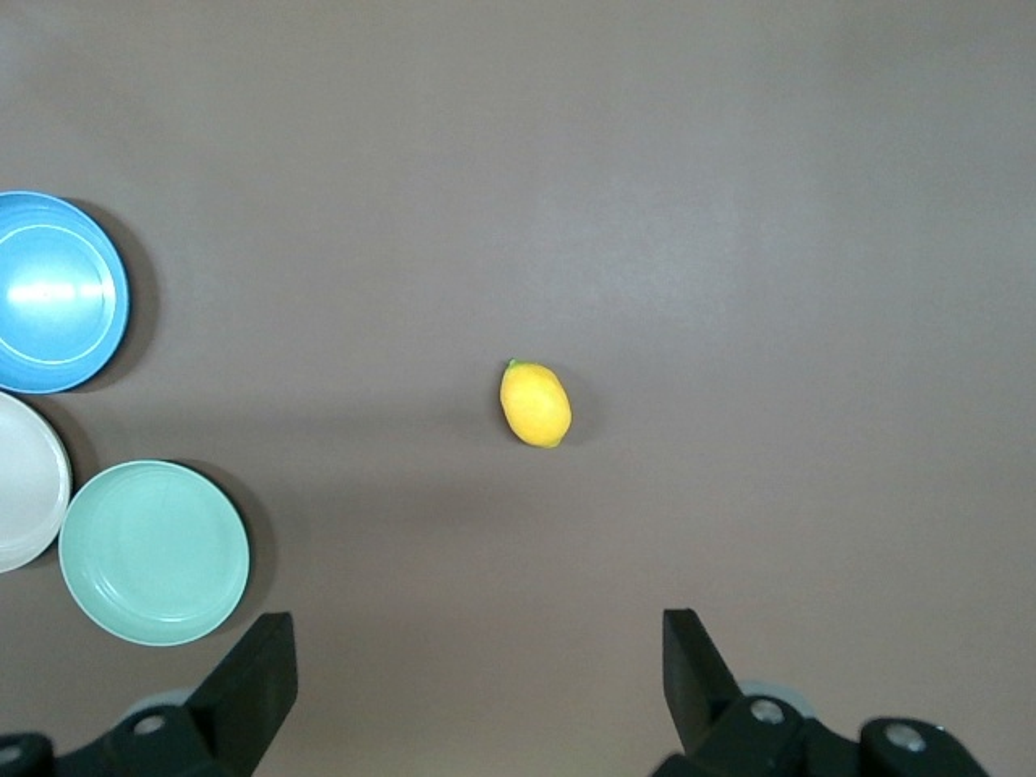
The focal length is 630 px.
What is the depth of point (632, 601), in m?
0.648
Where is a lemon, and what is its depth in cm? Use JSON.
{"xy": [538, 411], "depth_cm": 57.7}
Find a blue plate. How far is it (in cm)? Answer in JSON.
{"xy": [62, 274], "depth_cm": 62.6}
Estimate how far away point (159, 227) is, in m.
0.623
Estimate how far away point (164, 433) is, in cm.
64.6
